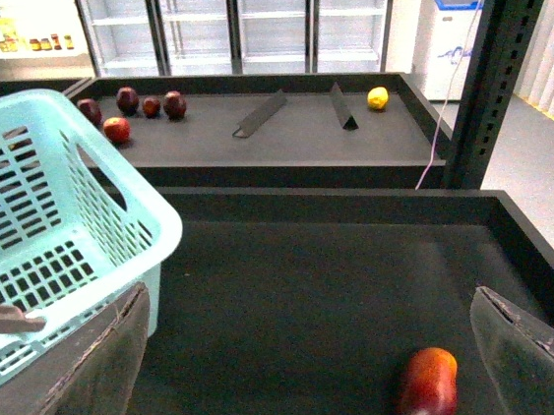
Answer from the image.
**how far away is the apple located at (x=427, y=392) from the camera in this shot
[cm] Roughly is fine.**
Approximately 44 cm.

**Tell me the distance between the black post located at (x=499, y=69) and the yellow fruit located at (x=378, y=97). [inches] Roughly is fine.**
About 26 in, straight-line.

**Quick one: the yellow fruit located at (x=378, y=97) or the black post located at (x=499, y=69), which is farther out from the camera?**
The yellow fruit, it's more distant.

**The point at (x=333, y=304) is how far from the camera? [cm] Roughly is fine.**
Depth: 63 cm.

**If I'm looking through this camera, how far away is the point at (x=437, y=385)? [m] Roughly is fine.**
Roughly 0.45 m.

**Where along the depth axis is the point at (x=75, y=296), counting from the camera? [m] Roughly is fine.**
I'd say 0.27 m.

